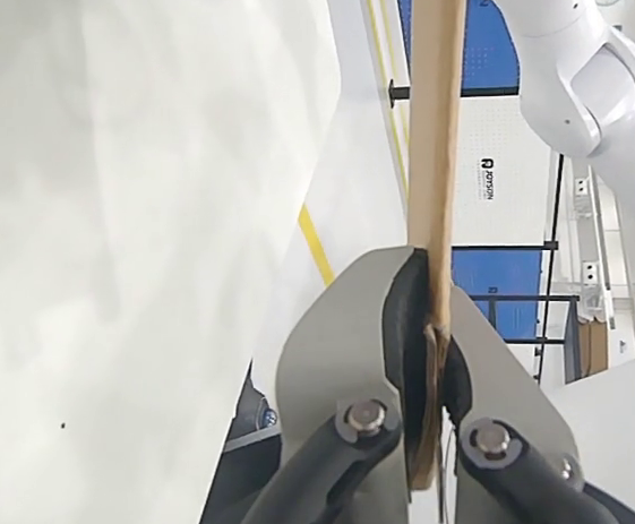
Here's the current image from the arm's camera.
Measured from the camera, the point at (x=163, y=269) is 36.7 centimetres away.
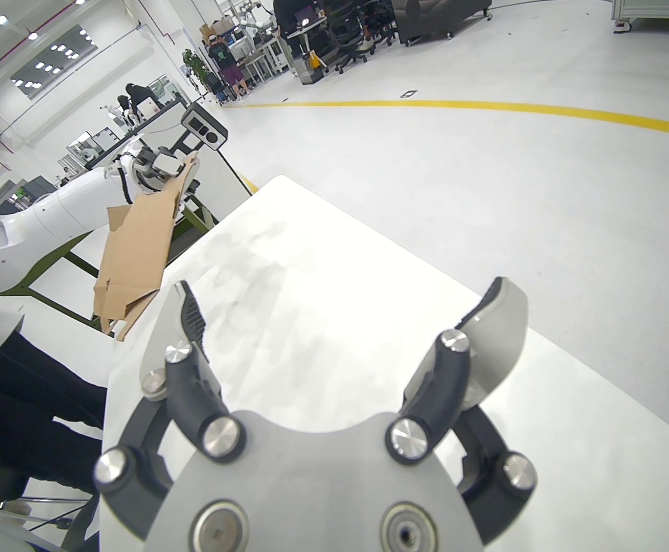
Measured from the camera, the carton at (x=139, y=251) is 27.4 centimetres away.
